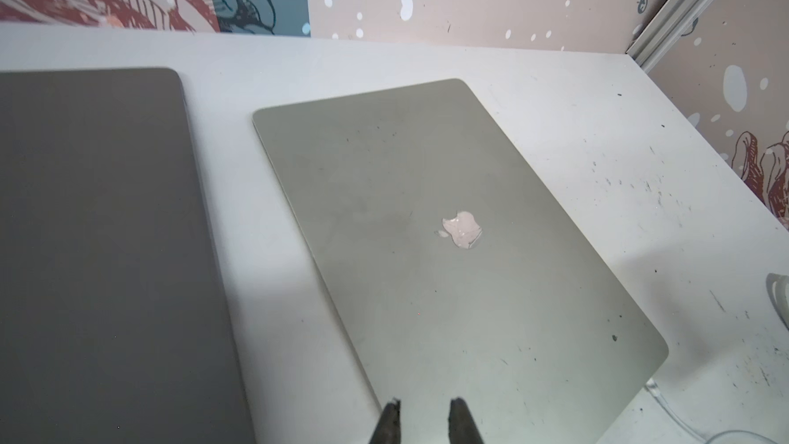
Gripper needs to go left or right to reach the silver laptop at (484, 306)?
right
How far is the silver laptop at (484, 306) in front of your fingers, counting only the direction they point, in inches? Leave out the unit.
4.0
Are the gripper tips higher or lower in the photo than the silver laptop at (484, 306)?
lower
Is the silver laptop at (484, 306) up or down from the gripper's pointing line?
down
